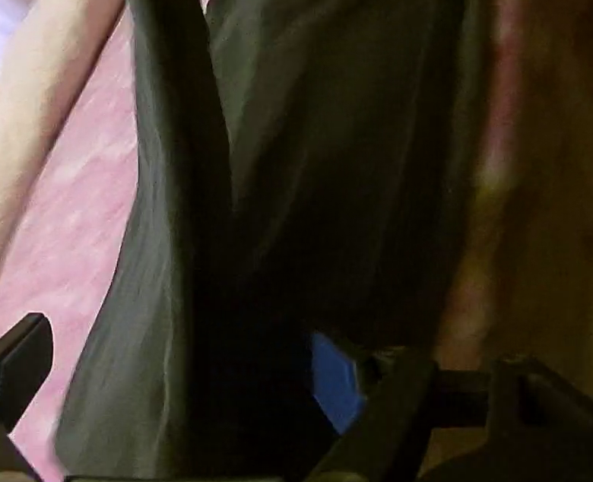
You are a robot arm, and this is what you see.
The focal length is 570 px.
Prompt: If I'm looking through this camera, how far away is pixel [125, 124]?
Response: Approx. 593 mm

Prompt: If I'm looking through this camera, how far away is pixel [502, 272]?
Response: Approx. 186 mm

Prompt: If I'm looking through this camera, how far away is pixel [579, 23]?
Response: Approx. 254 mm

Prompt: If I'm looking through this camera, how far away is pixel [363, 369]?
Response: Approx. 106 mm

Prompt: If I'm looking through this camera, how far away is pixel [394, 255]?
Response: Approx. 184 mm

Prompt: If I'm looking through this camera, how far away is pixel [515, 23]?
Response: Approx. 212 mm

